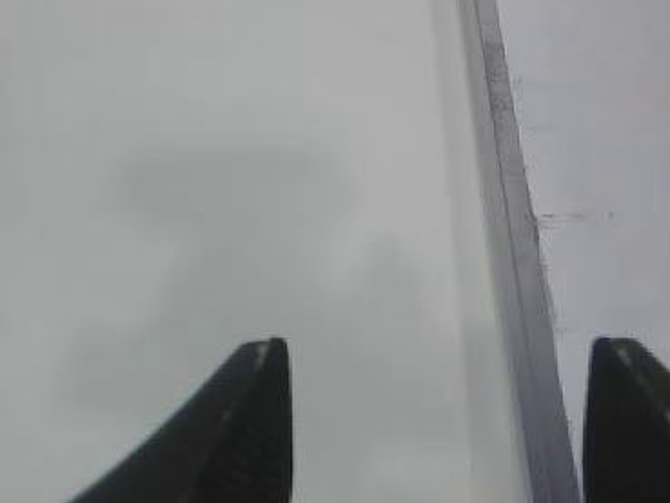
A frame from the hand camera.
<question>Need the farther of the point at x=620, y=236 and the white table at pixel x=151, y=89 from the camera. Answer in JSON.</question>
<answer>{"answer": "white table at pixel x=151, y=89"}</answer>
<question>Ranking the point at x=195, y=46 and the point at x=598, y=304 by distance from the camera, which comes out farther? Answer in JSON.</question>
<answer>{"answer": "point at x=195, y=46"}</answer>
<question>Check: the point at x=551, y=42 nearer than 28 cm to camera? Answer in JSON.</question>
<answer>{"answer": false}</answer>
